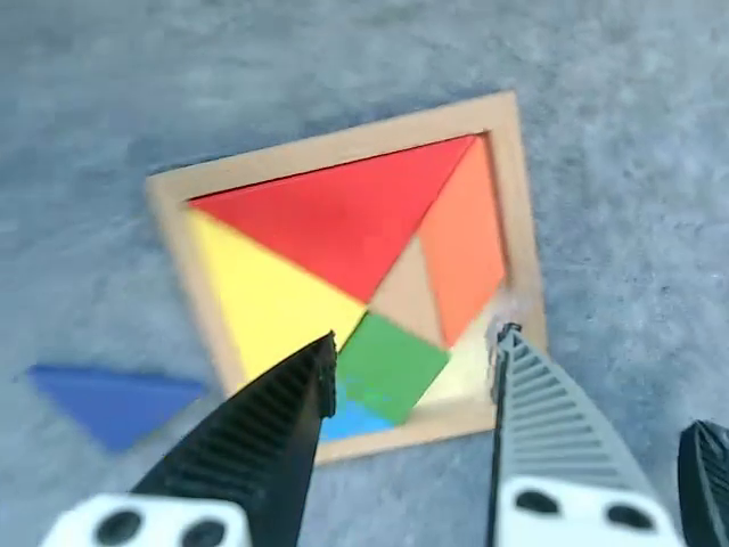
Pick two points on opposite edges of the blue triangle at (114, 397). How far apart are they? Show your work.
Physical size ≈ 3.3 cm
Endpoints: (111, 451), (117, 368)
Apparent size = √((117 − 111)² + (451 − 368)²) = 83 px
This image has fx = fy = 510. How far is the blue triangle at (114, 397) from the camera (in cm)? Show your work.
Depth = focal length × physical size ÷ apparent size = 510 × 3.3 ÷ 83 = 20.3 cm
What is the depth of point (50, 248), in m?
0.18
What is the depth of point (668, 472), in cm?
21.5
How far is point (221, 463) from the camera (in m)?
0.09
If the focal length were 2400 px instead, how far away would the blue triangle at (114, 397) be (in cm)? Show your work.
Depth = focal length × physical size ÷ apparent size = 2400 × 3.3 ÷ 83 = 95.4 cm
